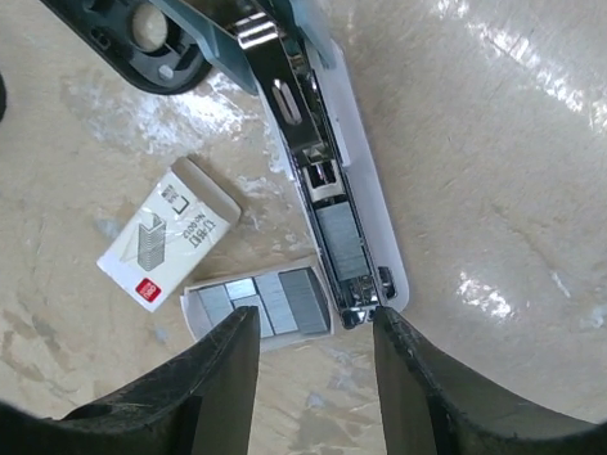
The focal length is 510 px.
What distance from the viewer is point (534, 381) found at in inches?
7.69

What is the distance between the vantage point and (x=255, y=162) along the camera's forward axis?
0.194m

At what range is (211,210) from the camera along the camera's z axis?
18.4cm

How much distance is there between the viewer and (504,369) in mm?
197

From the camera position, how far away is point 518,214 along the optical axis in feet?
0.585

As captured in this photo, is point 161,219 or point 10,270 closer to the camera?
point 161,219

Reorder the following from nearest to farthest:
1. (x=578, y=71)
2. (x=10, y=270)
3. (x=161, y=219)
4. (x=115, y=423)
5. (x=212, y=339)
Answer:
(x=115, y=423) < (x=212, y=339) < (x=578, y=71) < (x=161, y=219) < (x=10, y=270)

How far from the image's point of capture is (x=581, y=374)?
190 millimetres

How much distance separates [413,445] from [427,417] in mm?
15

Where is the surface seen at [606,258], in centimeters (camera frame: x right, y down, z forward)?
(10.8, 1.1, 17.6)

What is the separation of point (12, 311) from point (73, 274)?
0.043 meters

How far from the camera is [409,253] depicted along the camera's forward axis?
0.191 m

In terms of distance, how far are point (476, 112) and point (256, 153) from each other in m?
0.080

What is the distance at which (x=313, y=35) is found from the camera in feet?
0.441

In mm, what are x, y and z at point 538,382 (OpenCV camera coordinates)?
(94, 62, 195)

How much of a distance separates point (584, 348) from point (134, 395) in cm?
17.3

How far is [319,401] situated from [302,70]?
0.470 feet

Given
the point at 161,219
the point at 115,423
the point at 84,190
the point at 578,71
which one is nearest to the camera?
the point at 115,423

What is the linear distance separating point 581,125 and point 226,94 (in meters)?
0.123

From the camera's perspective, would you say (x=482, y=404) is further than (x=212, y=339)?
No

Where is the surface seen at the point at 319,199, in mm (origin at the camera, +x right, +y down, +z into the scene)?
(5, -9, 164)

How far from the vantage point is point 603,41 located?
0.157m

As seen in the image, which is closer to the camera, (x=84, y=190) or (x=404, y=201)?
(x=404, y=201)
